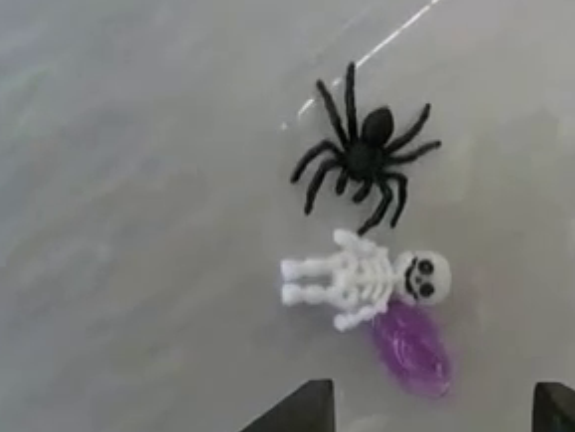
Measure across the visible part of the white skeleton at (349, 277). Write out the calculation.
Physical size: about 3.2 cm
Edge pixels: (284, 297), (432, 252)
Size in the image = sqrt((432 - 284)^2 + (297 - 252)^2) = 155 px
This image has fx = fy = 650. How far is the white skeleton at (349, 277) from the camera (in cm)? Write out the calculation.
Distance = focal length * physical size / size in the image = 650 * 3.2 / 155 = 13.4 cm
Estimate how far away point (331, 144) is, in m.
0.133
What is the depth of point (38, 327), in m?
0.128
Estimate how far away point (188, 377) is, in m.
0.136
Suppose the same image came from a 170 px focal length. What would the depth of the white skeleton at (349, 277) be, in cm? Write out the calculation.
Distance = focal length * physical size / size in the image = 170 * 3.2 / 155 = 3.5 cm
